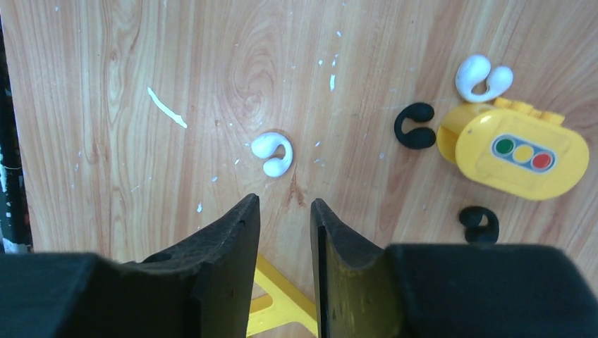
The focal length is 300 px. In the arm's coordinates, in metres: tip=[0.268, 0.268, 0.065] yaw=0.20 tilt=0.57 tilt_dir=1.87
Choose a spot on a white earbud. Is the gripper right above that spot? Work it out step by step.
White earbud: pixel (265, 144)
Spot straight below the gripper: (292, 171)
Offset right in the image: about -0.016 m
Offset up in the image: about 0.020 m
Image right, in the arm's axes = (cos(yaw), sin(yaw)) = (cos(0.20), sin(0.20)) = (0.980, 0.199)
Image up, in the arm's axes = (-sin(yaw), cos(yaw)) = (-0.199, 0.980)
Move = offset right * image right + offset up * image up = -0.016 * (0.980, 0.199) + 0.020 * (-0.199, 0.980) = (-0.020, 0.016) m
Target = tip + move = (0.268, 0.268) + (-0.020, 0.016) = (0.248, 0.284) m
Length of the move = sqrt((-0.020)^2 + 0.016^2) = 0.026 m
Lined up (within 0.02 m)? 0.026 >= 0.02, so no
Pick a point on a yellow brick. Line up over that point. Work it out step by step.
Yellow brick: pixel (522, 155)
Spot straight below the gripper: (292, 171)
Offset right in the image: about 0.117 m
Offset up in the image: about 0.021 m
Image right, in the arm's axes = (cos(yaw), sin(yaw)) = (cos(0.20), sin(0.20)) = (0.980, 0.199)
Image up, in the arm's axes = (-sin(yaw), cos(yaw)) = (-0.199, 0.980)
Move = offset right * image right + offset up * image up = 0.117 * (0.980, 0.199) + 0.021 * (-0.199, 0.980) = (0.110, 0.044) m
Target = tip + move = (0.268, 0.268) + (0.110, 0.044) = (0.378, 0.312) m
Length of the move = sqrt(0.110^2 + 0.044^2) = 0.118 m
Lined up before the move (within 0.02 m)? 0.118 >= 0.02, so no
